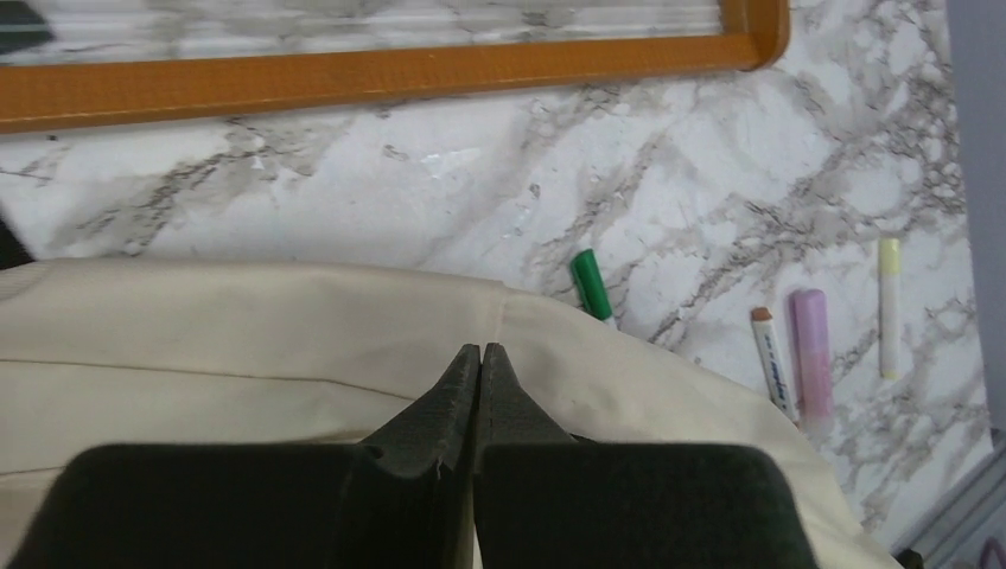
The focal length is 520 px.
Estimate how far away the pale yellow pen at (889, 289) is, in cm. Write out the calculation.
Actual span ≈ 12.6 cm
Opposite edges: (889, 237), (889, 379)
Span in the image = 379 - 237 = 142 px
Distance = focal length * actual span / span in the image = 520 * 12.6 / 142 = 46.1 cm
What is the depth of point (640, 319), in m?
0.325
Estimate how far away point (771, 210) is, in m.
0.372
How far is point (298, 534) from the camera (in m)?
0.031
